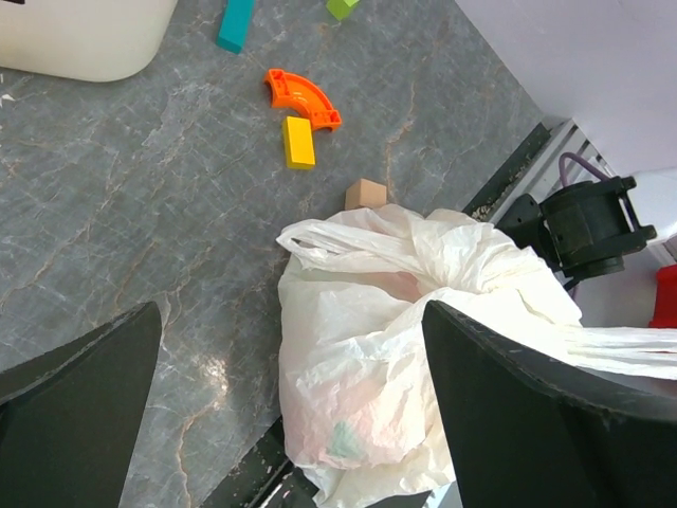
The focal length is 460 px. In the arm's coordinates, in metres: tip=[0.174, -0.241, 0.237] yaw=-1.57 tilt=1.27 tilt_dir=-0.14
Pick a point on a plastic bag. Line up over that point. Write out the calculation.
Plastic bag: at (384, 259)
Spot straight below the gripper: (173, 379)
Gap right in the picture ≈ 0.127 m
Gap up in the picture ≈ 0.080 m
Picture right, in the arm's axes = (cos(yaw), sin(yaw)) = (cos(-1.57), sin(-1.57)) = (0.001, -1.000)
Picture up, in the arm's axes = (-sin(yaw), cos(yaw)) = (1.000, 0.001)
Move = gap right × picture right + gap up × picture up = 0.127 × (0.001, -1.000) + 0.080 × (1.000, 0.001) = (0.080, -0.127) m
Goal = tip + move = (0.174, -0.241) + (0.080, -0.127) = (0.254, -0.368) m
Length of the move = √(0.080² + (-0.127)²) = 0.150 m
Lined up before moving (within 0.02 m)? 0.150 ≥ 0.02, so no
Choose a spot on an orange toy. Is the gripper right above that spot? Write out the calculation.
Orange toy: at (297, 95)
Spot straight below the gripper: (173, 379)
Gap right in the picture ≈ 0.094 m
Gap up in the picture ≈ 0.277 m
Picture right, in the arm's axes = (cos(yaw), sin(yaw)) = (cos(-1.57), sin(-1.57)) = (0.001, -1.000)
Picture up, in the arm's axes = (-sin(yaw), cos(yaw)) = (1.000, 0.001)
Move = gap right × picture right + gap up × picture up = 0.094 × (0.001, -1.000) + 0.277 × (1.000, 0.001) = (0.277, -0.094) m
Goal = tip + move = (0.174, -0.241) + (0.277, -0.094) = (0.451, -0.335) m
Length of the move = √(0.277² + (-0.094)²) = 0.293 m
Lined up (within 0.02 m)? 0.293 ≥ 0.02, so no
